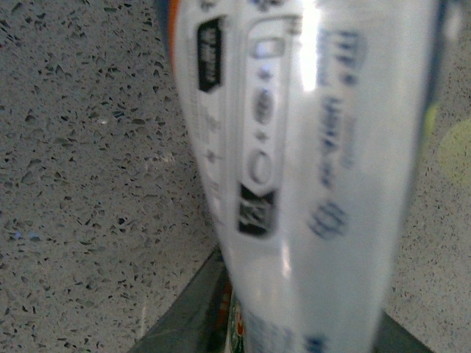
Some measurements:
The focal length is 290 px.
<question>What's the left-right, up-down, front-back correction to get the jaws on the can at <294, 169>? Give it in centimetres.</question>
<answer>0.2cm right, 4.6cm up, 3.1cm back.</answer>
